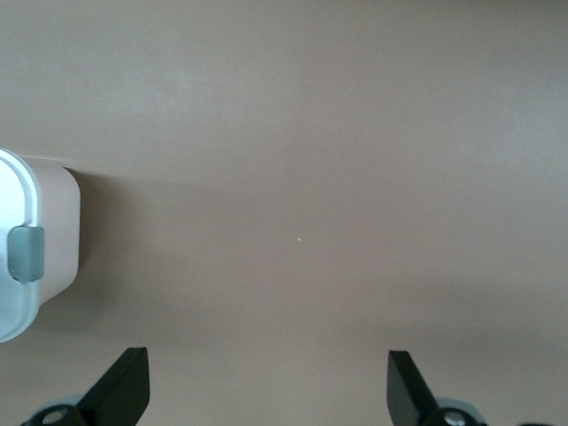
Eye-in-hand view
distance from camera to the surface at [217, 205] - 24.2 inches
camera-to-surface at [74, 94] distance - 24.0 inches
sensor-to-surface at [312, 76] distance - 22.9 inches
the surface at [178, 232] camera depth - 24.5 inches
viewer distance to the surface at [59, 69] - 23.9 inches
the surface at [455, 258] distance from lens - 23.5 inches
distance camera to the surface at [398, 315] - 24.1 inches
